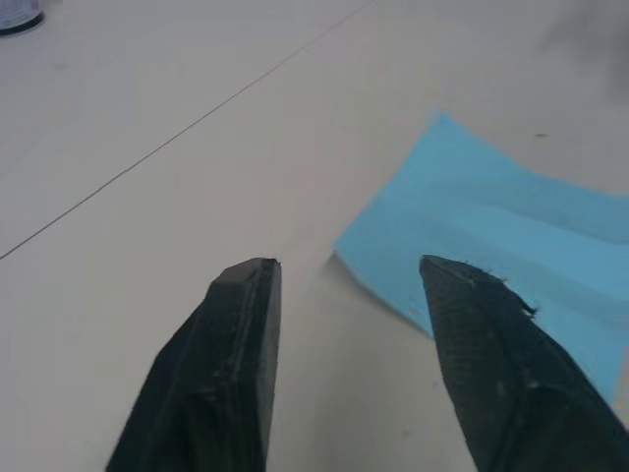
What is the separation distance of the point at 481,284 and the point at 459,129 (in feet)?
0.702

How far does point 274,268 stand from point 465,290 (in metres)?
0.039

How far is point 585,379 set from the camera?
0.060 metres

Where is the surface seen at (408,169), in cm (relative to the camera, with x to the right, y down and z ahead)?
(5.7, -4.0, 23.7)

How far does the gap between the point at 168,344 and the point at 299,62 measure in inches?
12.49

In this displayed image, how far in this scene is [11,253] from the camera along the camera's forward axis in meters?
0.211

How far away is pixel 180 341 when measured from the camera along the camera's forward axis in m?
0.065

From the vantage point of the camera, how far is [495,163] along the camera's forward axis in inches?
9.39

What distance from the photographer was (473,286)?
73 millimetres

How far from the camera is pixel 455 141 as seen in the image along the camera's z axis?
0.823 feet

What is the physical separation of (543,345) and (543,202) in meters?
0.184

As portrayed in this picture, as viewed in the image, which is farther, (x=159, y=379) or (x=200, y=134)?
(x=200, y=134)

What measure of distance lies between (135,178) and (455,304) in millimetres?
225

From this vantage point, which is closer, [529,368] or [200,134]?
[529,368]

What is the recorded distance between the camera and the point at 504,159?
0.241 m

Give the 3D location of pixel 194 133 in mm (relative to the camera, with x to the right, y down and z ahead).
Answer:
(-86, -72, 274)

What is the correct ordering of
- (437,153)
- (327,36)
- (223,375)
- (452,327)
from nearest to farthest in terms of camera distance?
(223,375), (452,327), (437,153), (327,36)

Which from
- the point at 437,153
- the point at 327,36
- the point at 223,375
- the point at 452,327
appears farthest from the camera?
the point at 327,36

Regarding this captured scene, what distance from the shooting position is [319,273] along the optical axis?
0.188m

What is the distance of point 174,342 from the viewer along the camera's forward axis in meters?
0.065

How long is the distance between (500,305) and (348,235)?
137mm

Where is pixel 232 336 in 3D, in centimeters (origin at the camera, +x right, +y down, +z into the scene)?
(-1.3, 1.6, 6.2)
